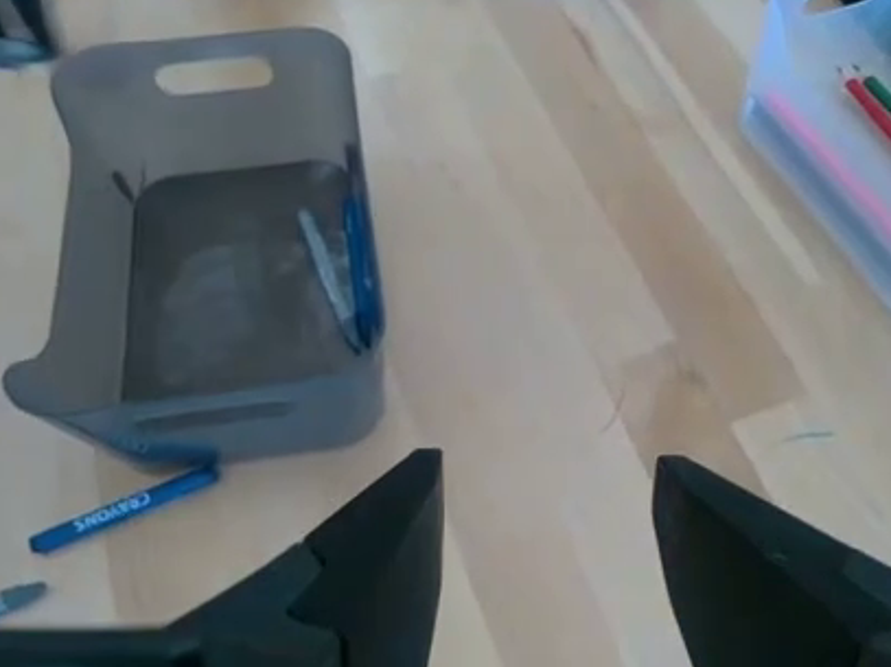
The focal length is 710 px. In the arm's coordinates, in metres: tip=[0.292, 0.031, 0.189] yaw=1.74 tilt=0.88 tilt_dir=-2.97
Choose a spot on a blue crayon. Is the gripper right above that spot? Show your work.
Blue crayon: at (121, 508)
Where the gripper would land: (506, 658)
Offset right in the picture ≈ -0.165 m
Offset up in the picture ≈ 0.058 m
Picture right, in the arm's axes = (cos(yaw), sin(yaw)) = (cos(1.74), sin(1.74)) = (-0.168, 0.986)
Picture up, in the arm's axes = (-sin(yaw), cos(yaw)) = (-0.986, -0.168)
Move = offset right × picture right + offset up × picture up = -0.165 × (-0.168, 0.986) + 0.058 × (-0.986, -0.168) = (-0.029, -0.172) m
Goal = tip + move = (0.292, 0.031) + (-0.029, -0.172) = (0.263, -0.141) m
Distance to move = √((-0.029)² + (-0.172)²) = 0.174 m
Lined up (within 0.02 m)? 0.174 ≥ 0.02, so no
